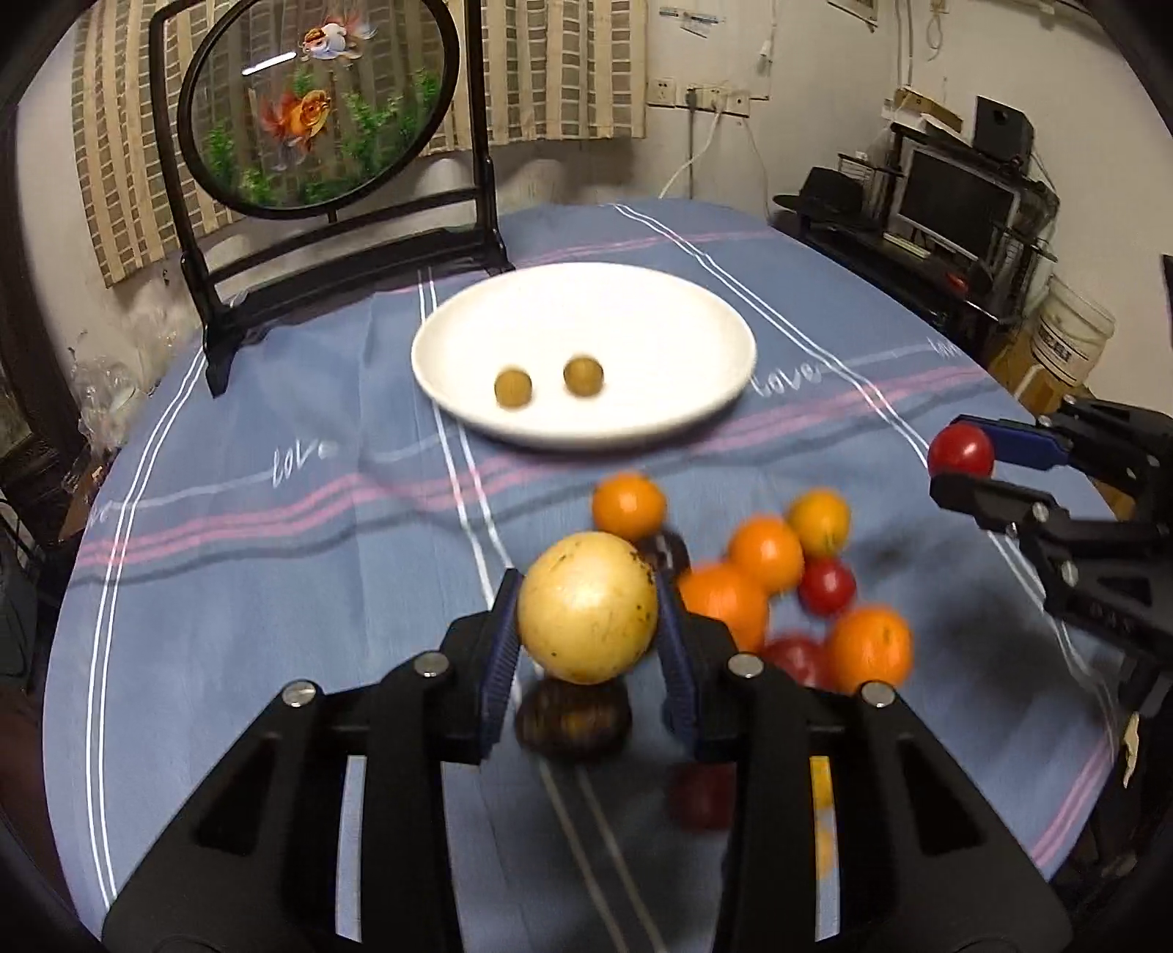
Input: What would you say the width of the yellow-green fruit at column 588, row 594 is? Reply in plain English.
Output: A gripper closing on the yellow-green fruit at column 588, row 594 needs an opening of about 3.3 cm.
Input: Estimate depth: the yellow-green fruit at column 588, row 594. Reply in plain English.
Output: The distance from the camera to the yellow-green fruit at column 588, row 594 is 9.3 cm.
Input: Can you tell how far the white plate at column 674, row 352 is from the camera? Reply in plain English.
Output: The range from the camera to the white plate at column 674, row 352 is 34.5 cm.
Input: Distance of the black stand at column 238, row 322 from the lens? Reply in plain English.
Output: From the viewpoint of this photo, the black stand at column 238, row 322 is 37.7 cm away.
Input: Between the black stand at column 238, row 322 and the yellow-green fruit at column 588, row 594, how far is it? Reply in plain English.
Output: Going straight from the yellow-green fruit at column 588, row 594 to the black stand at column 238, row 322 covers 51.8 cm.
